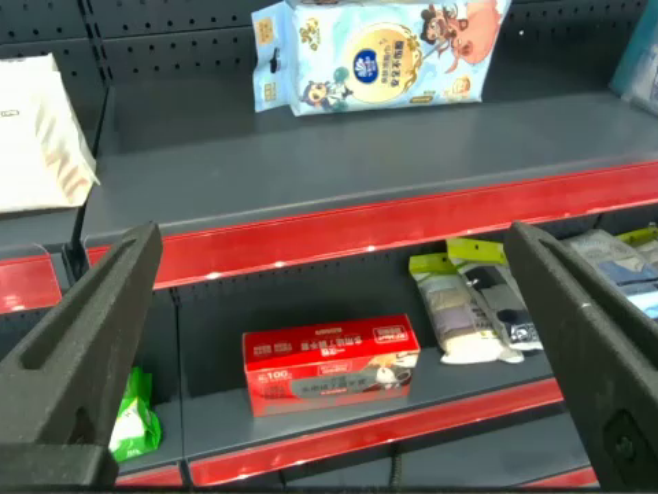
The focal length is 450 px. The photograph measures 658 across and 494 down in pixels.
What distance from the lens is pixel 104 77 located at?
21.49 inches

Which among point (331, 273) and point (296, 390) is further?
point (331, 273)

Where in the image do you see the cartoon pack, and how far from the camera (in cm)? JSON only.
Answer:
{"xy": [379, 55], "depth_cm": 45.0}

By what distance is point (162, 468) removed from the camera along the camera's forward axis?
61.9 cm

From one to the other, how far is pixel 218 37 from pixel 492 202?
1.258ft

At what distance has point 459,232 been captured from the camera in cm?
39.9

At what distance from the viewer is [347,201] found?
368 millimetres

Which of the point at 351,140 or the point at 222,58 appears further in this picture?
the point at 222,58

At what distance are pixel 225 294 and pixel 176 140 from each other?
1.495ft

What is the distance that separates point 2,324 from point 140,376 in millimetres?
319

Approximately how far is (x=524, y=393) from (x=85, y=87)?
0.772 meters

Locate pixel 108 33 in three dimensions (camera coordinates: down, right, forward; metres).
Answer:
(-0.251, -0.259, 0.517)

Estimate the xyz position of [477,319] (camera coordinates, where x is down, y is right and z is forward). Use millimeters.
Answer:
(121, 248, 768)

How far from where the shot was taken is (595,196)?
1.397 feet

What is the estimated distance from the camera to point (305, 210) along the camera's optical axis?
361 mm

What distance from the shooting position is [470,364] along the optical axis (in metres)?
0.740

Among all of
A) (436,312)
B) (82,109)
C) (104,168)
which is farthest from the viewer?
(436,312)

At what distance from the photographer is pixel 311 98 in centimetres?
46.6
